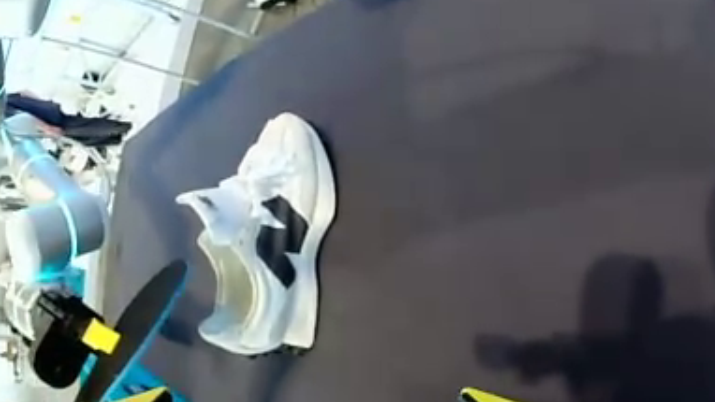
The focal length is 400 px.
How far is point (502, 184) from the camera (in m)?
0.32
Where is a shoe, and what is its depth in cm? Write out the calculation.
Pixel: (268, 217)
Endpoints: (248, 152), (281, 344)
Span in the image = sqrt((281 - 248)^2 + (344 - 152)^2) = 195 px
True span: about 21.9 cm
Distance = focal length * true span / span in the image = 400 * 21.9 / 195 = 44.9 cm
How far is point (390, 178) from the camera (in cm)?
40.3
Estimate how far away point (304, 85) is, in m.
0.53
